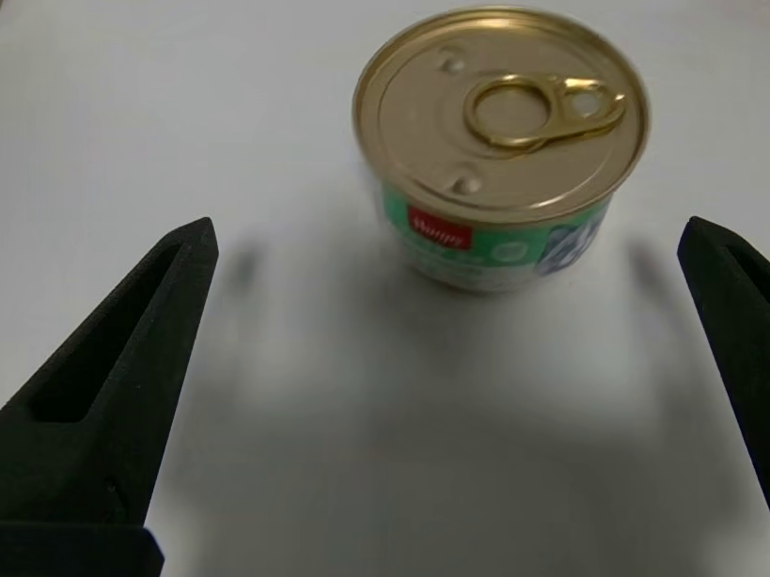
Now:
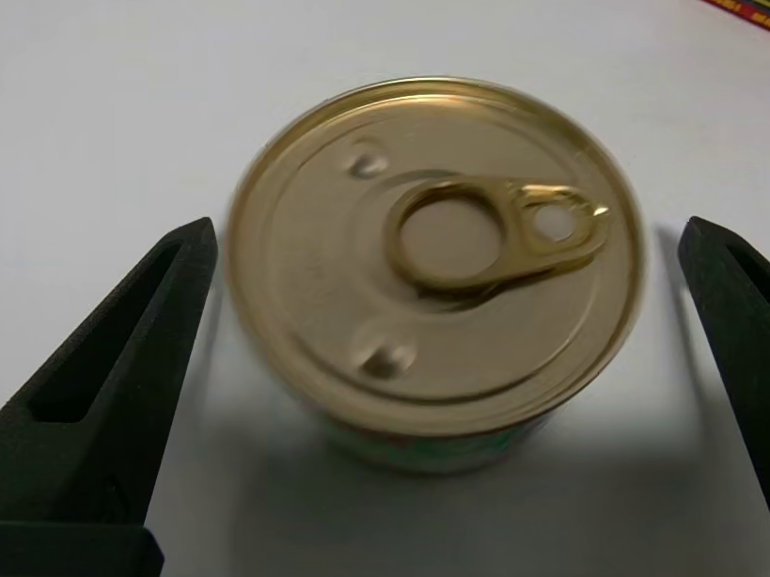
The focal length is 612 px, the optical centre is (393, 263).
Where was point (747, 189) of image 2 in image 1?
[743, 114]
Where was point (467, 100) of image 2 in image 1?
[524, 23]
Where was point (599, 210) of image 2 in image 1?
[618, 97]
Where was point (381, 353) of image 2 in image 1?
[460, 182]
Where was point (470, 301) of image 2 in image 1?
[523, 151]
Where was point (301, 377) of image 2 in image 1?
[406, 193]
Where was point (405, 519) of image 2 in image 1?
[466, 326]
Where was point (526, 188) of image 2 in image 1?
[566, 81]
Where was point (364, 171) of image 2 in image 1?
[450, 69]
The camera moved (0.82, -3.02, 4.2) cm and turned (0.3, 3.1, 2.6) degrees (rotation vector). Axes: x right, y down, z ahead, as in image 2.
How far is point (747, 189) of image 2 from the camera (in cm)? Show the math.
Match in image 1: (743, 114)
Lens distortion: small
Corrected for the turn = (743, 114) rotated by (-0.3, -3.1, -2.6) degrees = (693, 107)
Parallax in y = 107 − 189 = -82 px
Pixels from centre = 107 − 263 = -156 px
Depth = (focal length × move down − pixels from centre × move ahead) ÷ parallax = (612 × (-3.02) − (-156) × 4.2) ÷ (-82) = (-1848.24 − (-655.2)) ÷ (-82) = -1193.04 ÷ (-82) = 14.5 cm
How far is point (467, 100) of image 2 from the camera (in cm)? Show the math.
Match in image 1: (524, 23)
Lens distortion: small
Corrected for the turn = (524, 23) rotated by (-0.3, -3.1, -2.6) degrees = (479, 24)
Parallax in y = 24 − 100 = -76 px
Pixels from centre = 24 − 263 = -239 px
Depth = (focal length × move down − pixels from centre × move ahead) ÷ parallax = (612 × (-3.02) − (-239) × 4.2) ÷ (-76) = (-1848.24 − (-1003.8)) ÷ (-76) = -844.44 ÷ (-76) = 11.1 cm
